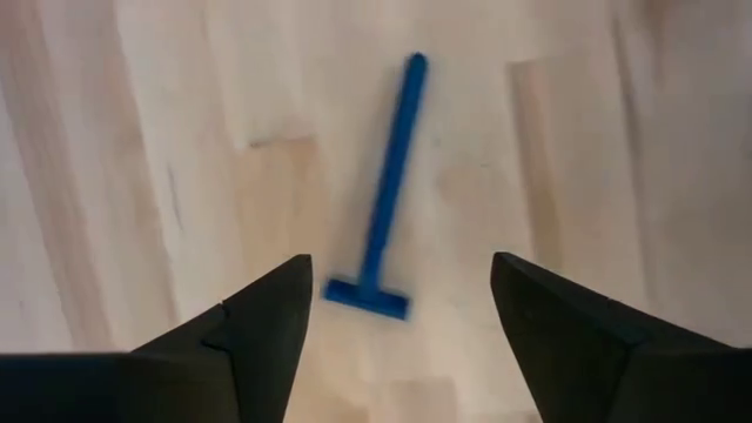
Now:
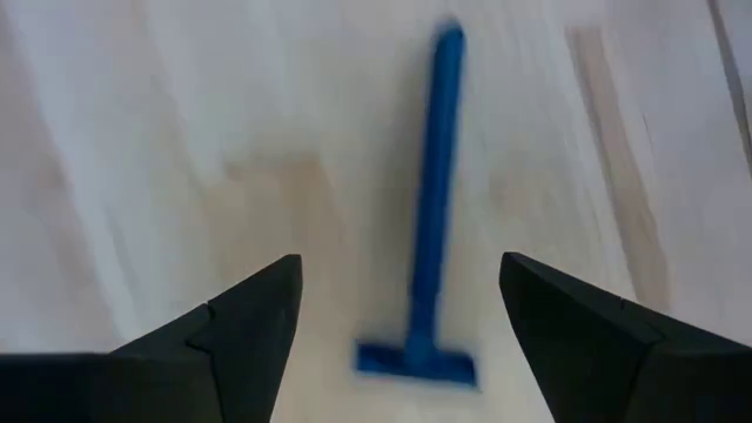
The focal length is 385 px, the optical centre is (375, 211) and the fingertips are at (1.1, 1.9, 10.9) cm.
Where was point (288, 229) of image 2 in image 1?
[288, 192]
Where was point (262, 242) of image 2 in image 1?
[269, 200]
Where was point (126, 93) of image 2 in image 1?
[189, 77]
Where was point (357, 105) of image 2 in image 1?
[347, 104]
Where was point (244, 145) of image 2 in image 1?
[265, 124]
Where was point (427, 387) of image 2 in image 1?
[372, 315]
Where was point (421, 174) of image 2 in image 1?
[384, 162]
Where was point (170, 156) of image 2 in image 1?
[214, 128]
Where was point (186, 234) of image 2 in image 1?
[218, 187]
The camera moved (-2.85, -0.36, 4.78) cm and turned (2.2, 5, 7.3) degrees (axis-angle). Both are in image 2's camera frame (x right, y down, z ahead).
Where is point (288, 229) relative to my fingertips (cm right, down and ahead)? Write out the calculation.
Match in image 1: (288, 192)
Lens distortion: small
Corrected for the turn = (288, 192) rotated by (-2.2, -5, -7.3) degrees = (251, 220)
Disparity in x = 251 - 288 = -37 px
Pixels from centre = 251 - 375 = -124 px
Depth = (focal length * move right - pixels from centre * move ahead) / disparity = (385 * (-2.85) - (-124) * 4.78) / (-37) = (-1097.25 - (-592.72)) / (-37) = -504.53 / (-37) = 13.6 cm
Right of the camera = (x - centre x) * depth / focal length = (288 - 375) * 13.6 / 385 = -3.1 cm
Down from the camera = (y - centre y) * depth / focal length = (229 - 211) * 13.6 / 385 = 0.6 cm
Offset = (right, down, depth) - fingertips = (-3.1, 0.6, 13.6) - (1.1, 1.9, 10.9) = (-4.2, -1.3, 2.7) cm
If I closed now, would that point be between the fingertips? no
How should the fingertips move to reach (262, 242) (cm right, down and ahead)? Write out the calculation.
Match in image 1: (269, 200)
Lens distortion: small
Corrected for the turn = (269, 200) rotated by (-2.2, -5, -7.3) degrees = (232, 231)
Disparity in x = 232 - 262 = -30 px
Pixels from centre = 232 - 375 = -143 px
Depth = (focal length * move right - pixels from centre * move ahead) / disparity = (385 * (-2.85) - (-143) * 4.78) / (-30) = (-1097.25 - (-683.54)) / (-30) = -413.71 / (-30) = 13.8 cm
Right of the camera = (x - centre x) * depth / focal length = (262 - 375) * 13.8 / 385 = -4.1 cm
Down from the camera = (y - centre y) * depth / focal length = (242 - 211) * 13.8 / 385 = 1.1 cm
Offset = (right, down, depth) - fingertips = (-4.1, 1.1, 13.8) - (1.1, 1.9, 10.9) = (-5.2, -0.8, 2.9) cm
If I closed now, would that point be between the fingertips? no
